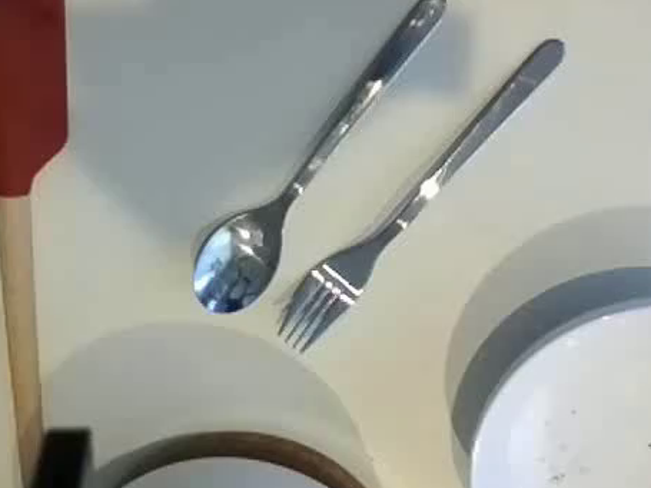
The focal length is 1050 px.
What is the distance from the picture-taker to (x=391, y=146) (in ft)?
1.76

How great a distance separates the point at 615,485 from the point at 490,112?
0.21 m

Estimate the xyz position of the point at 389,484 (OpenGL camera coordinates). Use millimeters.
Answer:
(36, -136, -593)

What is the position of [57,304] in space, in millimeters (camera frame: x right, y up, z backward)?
(-148, -33, -566)

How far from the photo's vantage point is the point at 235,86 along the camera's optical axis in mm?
528

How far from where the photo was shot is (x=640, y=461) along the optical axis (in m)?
0.58

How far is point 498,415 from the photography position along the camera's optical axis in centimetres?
53.7

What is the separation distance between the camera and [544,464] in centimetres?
57.7

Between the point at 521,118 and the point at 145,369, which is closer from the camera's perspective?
the point at 521,118

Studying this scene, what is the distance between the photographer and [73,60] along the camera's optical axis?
20.61 inches

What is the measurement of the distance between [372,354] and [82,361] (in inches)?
6.36

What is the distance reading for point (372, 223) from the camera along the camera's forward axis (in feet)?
1.80

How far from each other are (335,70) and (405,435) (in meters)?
0.20

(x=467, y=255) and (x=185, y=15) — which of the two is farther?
(x=467, y=255)

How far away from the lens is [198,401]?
58.2 cm

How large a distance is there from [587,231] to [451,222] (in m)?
0.07
